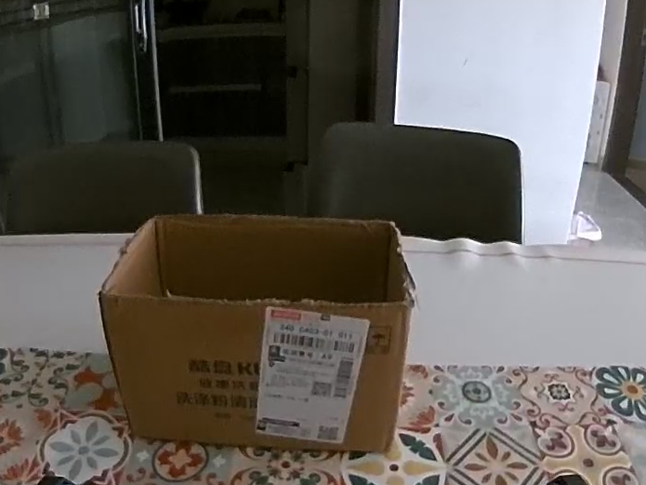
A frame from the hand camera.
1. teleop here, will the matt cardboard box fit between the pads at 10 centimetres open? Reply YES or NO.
NO
